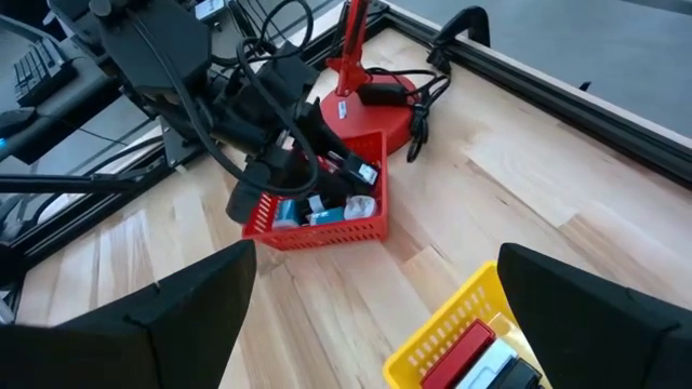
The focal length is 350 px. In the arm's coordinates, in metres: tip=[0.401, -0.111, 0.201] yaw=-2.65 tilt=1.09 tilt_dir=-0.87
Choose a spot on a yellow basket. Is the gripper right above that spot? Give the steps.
Yellow basket: pixel (477, 302)
Going straight down, the gripper lands at: (456, 376)
Offset right in the picture ≈ 0.024 m
Offset up in the picture ≈ 0.047 m
Picture right, in the arm's axes = (cos(yaw), sin(yaw)) = (cos(-2.65), sin(-2.65)) = (-0.882, -0.472)
Picture up, in the arm's axes = (-sin(yaw), cos(yaw)) = (0.472, -0.882)
Move = offset right × picture right + offset up × picture up = 0.024 × (-0.882, -0.472) + 0.047 × (0.472, -0.882) = (0.001, -0.053) m
Target = tip + move = (0.401, -0.111) + (0.001, -0.053) = (0.402, -0.164) m
Length of the move = √(0.001² + (-0.053)²) = 0.053 m
Lined up (within 0.02 m)? 0.053 ≥ 0.02, so no
